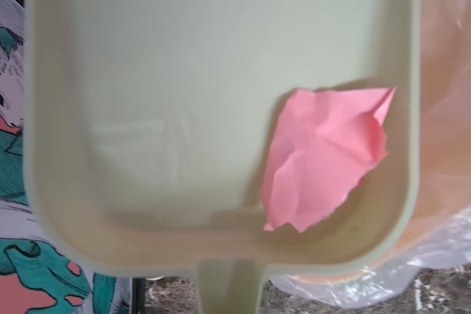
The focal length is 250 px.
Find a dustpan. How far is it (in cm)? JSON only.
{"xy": [168, 63], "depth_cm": 9.6}
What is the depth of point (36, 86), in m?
0.077
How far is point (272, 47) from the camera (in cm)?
9.6
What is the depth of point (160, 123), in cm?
9.8
